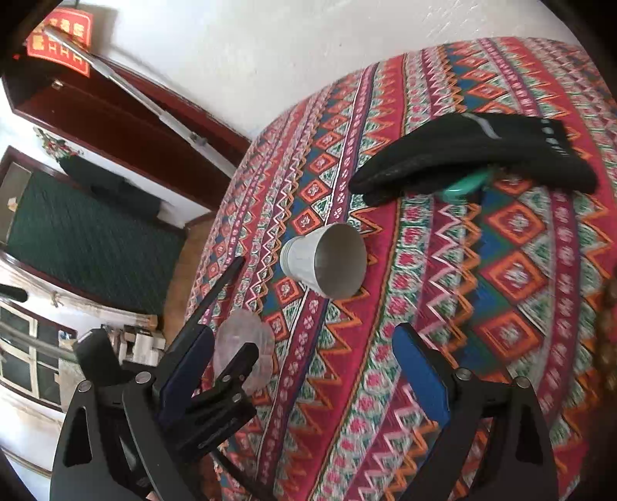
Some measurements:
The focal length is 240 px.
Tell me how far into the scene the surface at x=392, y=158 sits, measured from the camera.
The surface at x=392, y=158 sits about 13.6 cm away.
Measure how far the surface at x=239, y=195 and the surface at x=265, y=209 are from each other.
Just about 12.0 cm.
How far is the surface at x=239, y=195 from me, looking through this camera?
The camera is 41.6 cm from the surface at x=239, y=195.
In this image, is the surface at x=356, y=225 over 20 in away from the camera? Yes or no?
no
